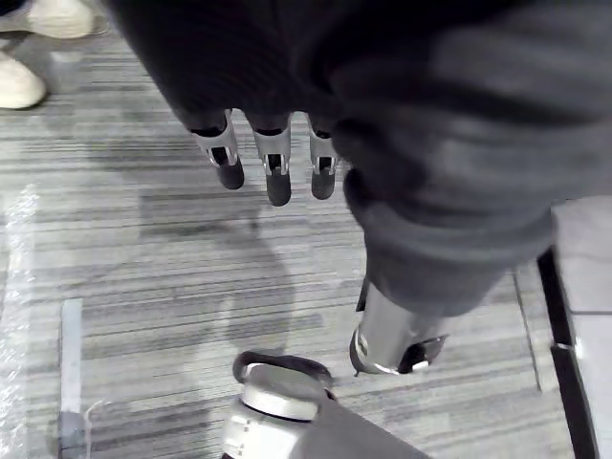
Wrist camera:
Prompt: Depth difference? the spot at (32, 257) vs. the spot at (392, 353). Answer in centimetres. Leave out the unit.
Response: 29.6

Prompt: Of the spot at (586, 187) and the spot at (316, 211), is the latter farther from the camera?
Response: yes

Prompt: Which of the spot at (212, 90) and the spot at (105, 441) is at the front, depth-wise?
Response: spot at (212, 90)

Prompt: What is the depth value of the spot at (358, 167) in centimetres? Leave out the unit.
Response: 8.3

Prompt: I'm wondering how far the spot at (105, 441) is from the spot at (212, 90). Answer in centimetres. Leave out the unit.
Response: 64.8

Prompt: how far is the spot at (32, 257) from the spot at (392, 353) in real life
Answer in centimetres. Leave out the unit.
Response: 63.8

